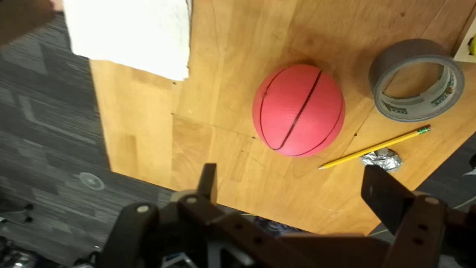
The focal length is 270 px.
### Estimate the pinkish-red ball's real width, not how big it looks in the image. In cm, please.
About 11 cm

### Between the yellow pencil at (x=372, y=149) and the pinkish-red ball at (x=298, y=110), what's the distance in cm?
About 19 cm

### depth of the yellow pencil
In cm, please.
About 43 cm

